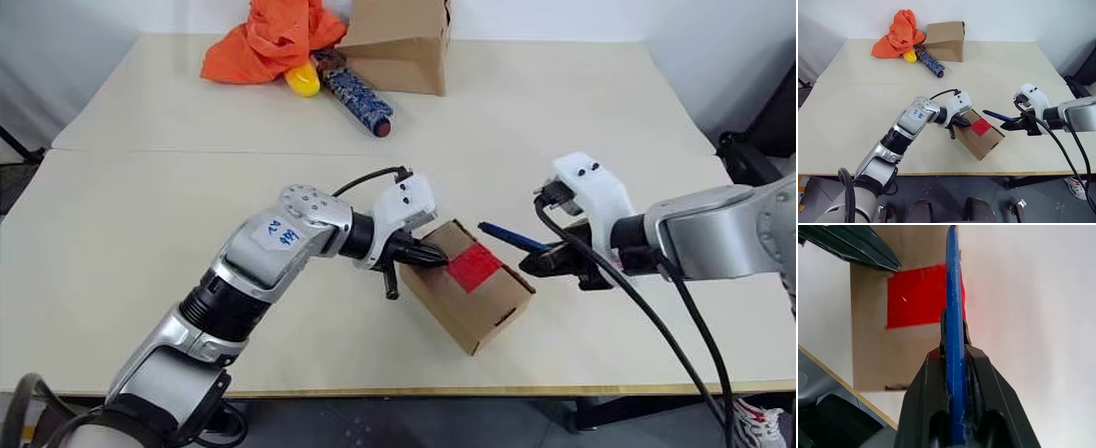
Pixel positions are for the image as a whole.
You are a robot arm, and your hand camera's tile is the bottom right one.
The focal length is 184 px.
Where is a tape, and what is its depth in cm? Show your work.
Pixel: (914, 295)
Opposite edges: (917, 269), (917, 324)
Span in the image = 324 - 269 = 55 px
Physical span ≈ 4.4 cm
Distance from the camera = focal length × physical span / span in the image = 184 × 4.4 / 55 = 14.7 cm
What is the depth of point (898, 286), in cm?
14.5
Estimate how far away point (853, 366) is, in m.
0.140
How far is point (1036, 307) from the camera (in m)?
0.189
